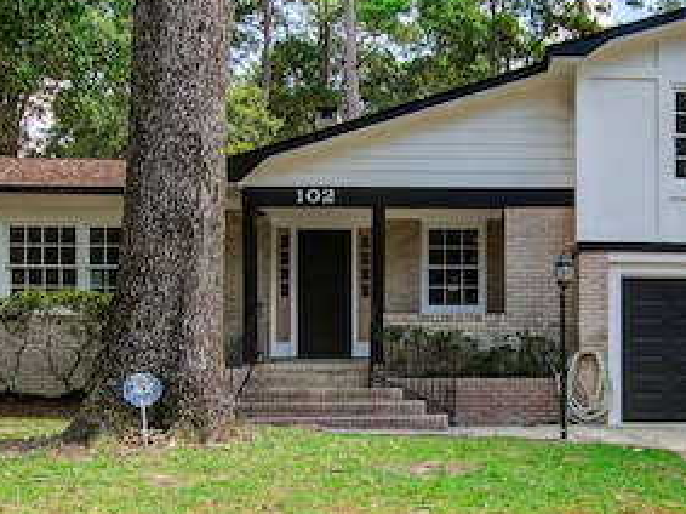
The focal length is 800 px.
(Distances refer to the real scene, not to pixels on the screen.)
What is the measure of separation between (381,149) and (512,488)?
26.0ft

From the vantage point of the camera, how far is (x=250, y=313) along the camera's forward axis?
12.1 meters

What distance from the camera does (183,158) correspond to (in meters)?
7.15

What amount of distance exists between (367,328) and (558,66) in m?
5.39

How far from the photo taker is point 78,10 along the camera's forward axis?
11.0 meters

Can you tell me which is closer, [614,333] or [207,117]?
[207,117]

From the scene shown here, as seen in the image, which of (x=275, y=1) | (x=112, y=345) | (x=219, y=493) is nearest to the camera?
(x=219, y=493)

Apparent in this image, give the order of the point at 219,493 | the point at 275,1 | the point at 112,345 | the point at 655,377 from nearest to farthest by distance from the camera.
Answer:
the point at 219,493 < the point at 112,345 < the point at 655,377 < the point at 275,1

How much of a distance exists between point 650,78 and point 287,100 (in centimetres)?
1900

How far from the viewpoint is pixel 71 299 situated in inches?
506

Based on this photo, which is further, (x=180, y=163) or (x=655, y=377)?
(x=655, y=377)

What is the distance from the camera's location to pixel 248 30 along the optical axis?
2939 cm

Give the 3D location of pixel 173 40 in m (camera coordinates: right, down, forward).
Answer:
(-1.35, -1.77, 7.31)

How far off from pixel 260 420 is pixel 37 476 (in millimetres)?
4539

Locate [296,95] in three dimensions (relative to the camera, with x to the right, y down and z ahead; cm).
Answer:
(-137, -537, 2875)

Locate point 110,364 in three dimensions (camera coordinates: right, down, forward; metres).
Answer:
(-1.84, 0.90, 6.90)

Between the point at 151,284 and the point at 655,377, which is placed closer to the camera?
the point at 151,284

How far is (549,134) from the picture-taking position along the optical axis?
12085 millimetres

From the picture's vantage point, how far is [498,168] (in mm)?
12113

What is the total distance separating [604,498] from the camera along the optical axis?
4875 millimetres

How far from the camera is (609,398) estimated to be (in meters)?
10.5

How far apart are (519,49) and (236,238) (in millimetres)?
14496

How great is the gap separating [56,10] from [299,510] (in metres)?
8.39
